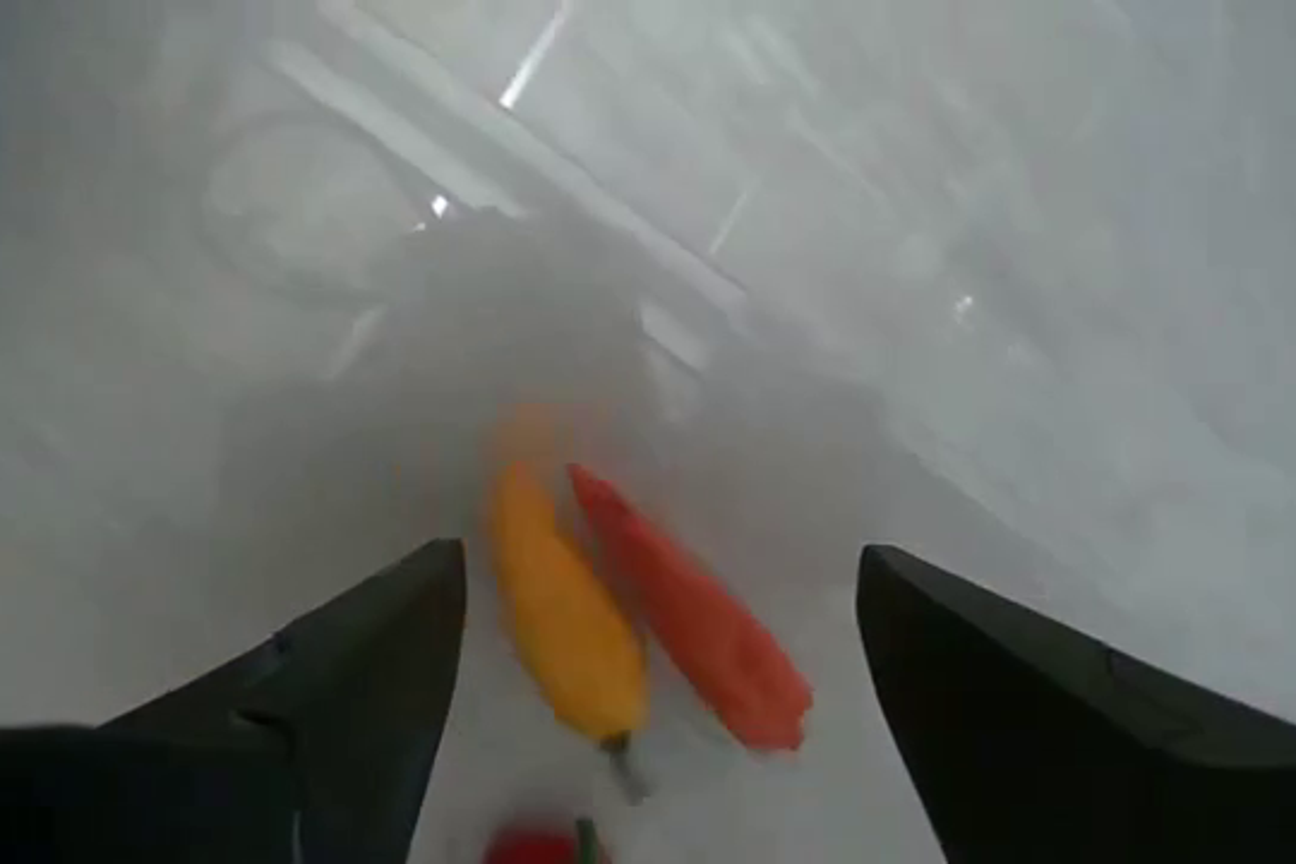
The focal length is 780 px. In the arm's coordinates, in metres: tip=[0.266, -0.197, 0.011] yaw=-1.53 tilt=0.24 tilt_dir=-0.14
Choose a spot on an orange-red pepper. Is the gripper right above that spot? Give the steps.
Orange-red pepper: pixel (702, 646)
Where the gripper would land: (660, 549)
Error right in the image ≈ 0.007 m
Error up in the image ≈ -0.015 m
Image right, in the arm's axes = (cos(yaw), sin(yaw)) = (cos(-1.53), sin(-1.53)) = (0.041, -0.999)
Image up, in the arm's axes = (-sin(yaw), cos(yaw)) = (0.999, 0.041)
Move = error right · image right + error up · image up = 0.007 · (0.041, -0.999) + (-0.015) · (0.999, 0.041) = (-0.015, -0.008) m
Goal = tip + move = (0.266, -0.197) + (-0.015, -0.008) = (0.251, -0.205) m
Distance to move = √((-0.015)² + (-0.008)²) = 0.017 m
Lined up (within 0.02 m)? 0.017 < 0.02, so yes
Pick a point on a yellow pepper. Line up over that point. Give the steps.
Yellow pepper: pixel (555, 618)
Where the gripper would land: (660, 549)
Error right in the image ≈ -0.015 m
Error up in the image ≈ -0.007 m
Image right, in the arm's axes = (cos(yaw), sin(yaw)) = (cos(-1.53), sin(-1.53)) = (0.041, -0.999)
Image up, in the arm's axes = (-sin(yaw), cos(yaw)) = (0.999, 0.041)
Move = error right · image right + error up · image up = -0.015 · (0.041, -0.999) + (-0.007) · (0.999, 0.041) = (-0.008, 0.015) m
Goal = tip + move = (0.266, -0.197) + (-0.008, 0.015) = (0.258, -0.182) m
Distance to move = √((-0.008)² + 0.015²) = 0.017 m
Lined up to begin with (within 0.02 m)? 0.017 < 0.02, so yes
